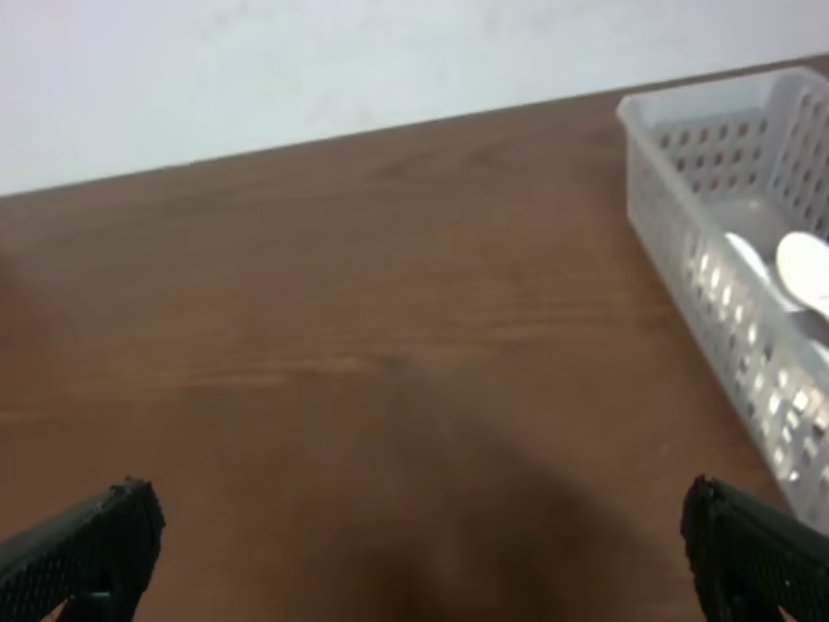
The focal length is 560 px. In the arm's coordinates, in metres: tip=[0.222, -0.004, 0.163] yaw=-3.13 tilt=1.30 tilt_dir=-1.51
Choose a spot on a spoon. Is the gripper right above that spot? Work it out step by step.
Spoon: pixel (826, 296)
Spot straight below the gripper: below the image
Gap right in the image ≈ 0.219 m
Gap up in the image ≈ 0.202 m
Image right, in the arm's axes = (cos(yaw), sin(yaw)) = (cos(-3.13), sin(-3.13)) = (-1.000, -0.012)
Image up, in the arm's axes = (-sin(yaw), cos(yaw)) = (0.012, -1.000)
Move = gap right × image right + gap up × image up = 0.219 × (-1.000, -0.012) + 0.202 × (0.012, -1.000) = (-0.217, -0.205) m
Goal = tip + move = (0.222, -0.004) + (-0.217, -0.205) = (0.005, -0.209) m
Length of the move = √((-0.217)² + (-0.205)²) = 0.299 m
Lined up (within 0.02 m)? 0.299 ≥ 0.02, so no
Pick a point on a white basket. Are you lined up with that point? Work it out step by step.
White basket: pixel (740, 260)
Spot straight below the gripper: below the image
Gap right in the image ≈ 0.136 m
Gap up in the image ≈ 0.157 m
Image right, in the arm's axes = (cos(yaw), sin(yaw)) = (cos(-3.13), sin(-3.13)) = (-1.000, -0.012)
Image up, in the arm's axes = (-sin(yaw), cos(yaw)) = (0.012, -1.000)
Move = gap right × image right + gap up × image up = 0.136 × (-1.000, -0.012) + 0.157 × (0.012, -1.000) = (-0.134, -0.159) m
Goal = tip + move = (0.222, -0.004) + (-0.134, -0.159) = (0.088, -0.163) m
Length of the move = √((-0.134)² + (-0.159)²) = 0.208 m
Lined up (within 0.02 m)? 0.208 ≥ 0.02, so no
